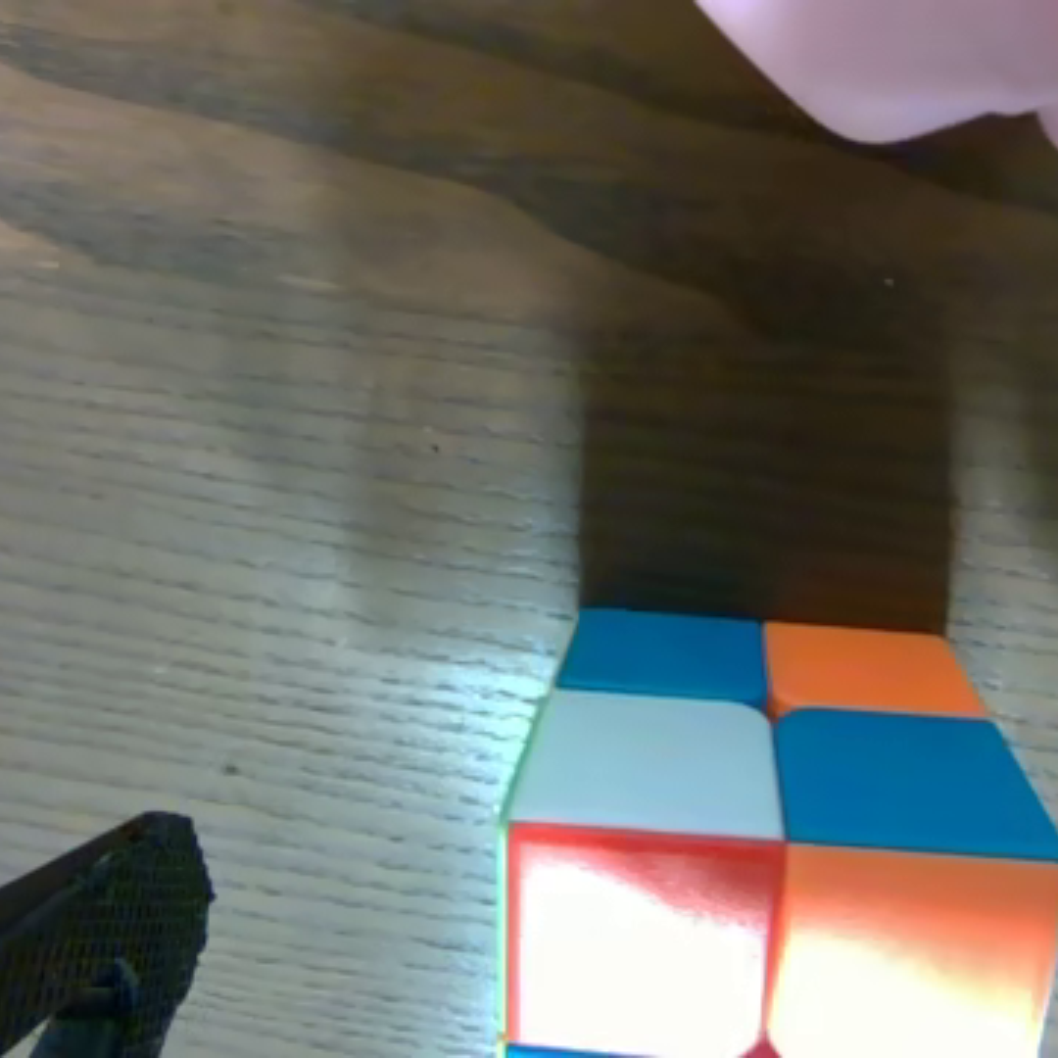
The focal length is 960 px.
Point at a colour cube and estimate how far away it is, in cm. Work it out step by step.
Position in the image: (786, 853)
Edges: (501, 833), (1056, 833)
Size in pixels = 1056 - 501 = 555 px
Physical size ≈ 4.9 cm
Depth = focal length * physical size / size in pixels = 960 * 4.9 / 555 = 8.5 cm
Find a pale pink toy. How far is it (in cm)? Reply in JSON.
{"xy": [897, 69], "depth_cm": 8.0}
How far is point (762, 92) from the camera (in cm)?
11.0
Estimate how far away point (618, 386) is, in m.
0.121
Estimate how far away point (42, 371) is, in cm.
12.5
